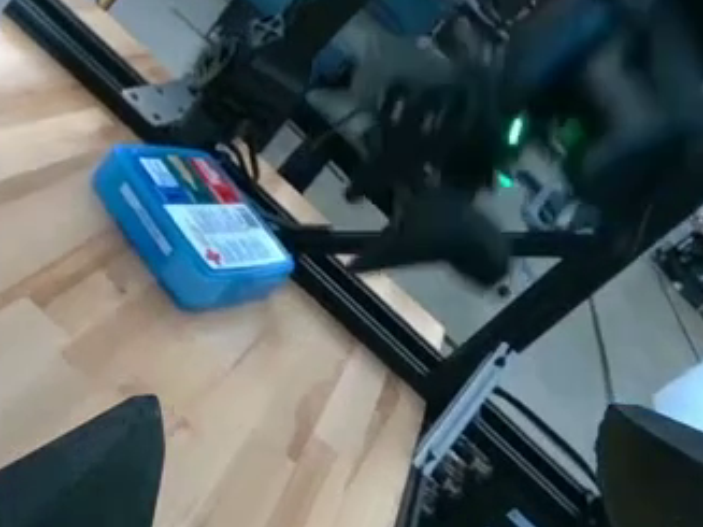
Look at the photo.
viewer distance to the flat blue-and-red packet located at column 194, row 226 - 587 millimeters
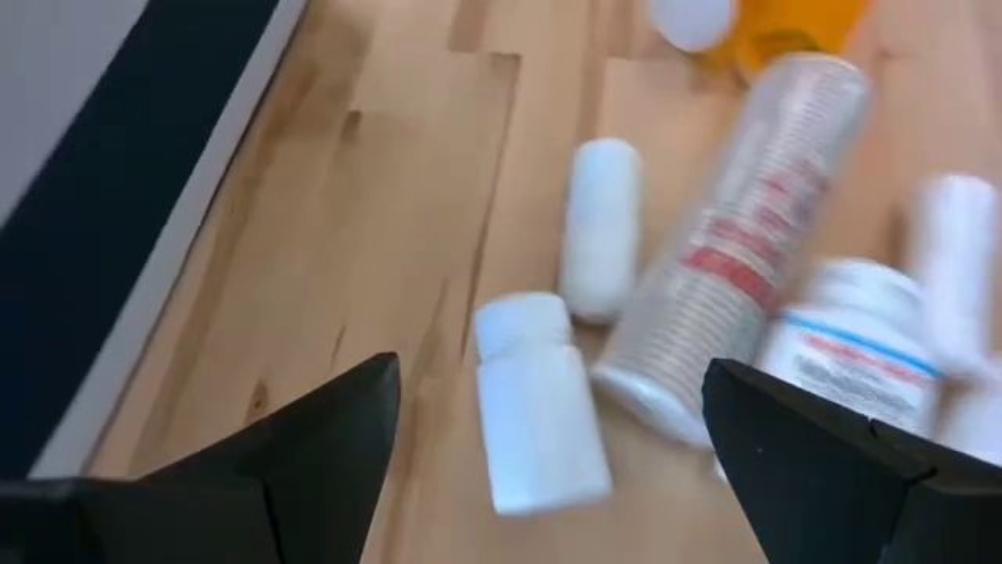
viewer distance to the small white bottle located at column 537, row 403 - 180 millimeters
